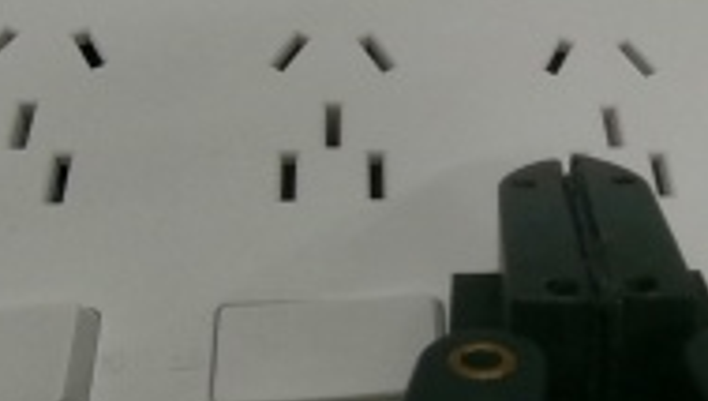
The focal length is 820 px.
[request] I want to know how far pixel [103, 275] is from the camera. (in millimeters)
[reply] 114 millimeters
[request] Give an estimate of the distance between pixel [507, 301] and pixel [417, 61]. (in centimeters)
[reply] 6.4 centimeters
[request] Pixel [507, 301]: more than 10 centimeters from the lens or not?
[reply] nope
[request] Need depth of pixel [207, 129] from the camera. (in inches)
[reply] 4.9 inches
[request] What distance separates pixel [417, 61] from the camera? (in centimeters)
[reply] 13.2 centimeters
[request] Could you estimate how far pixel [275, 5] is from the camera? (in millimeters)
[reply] 138 millimeters
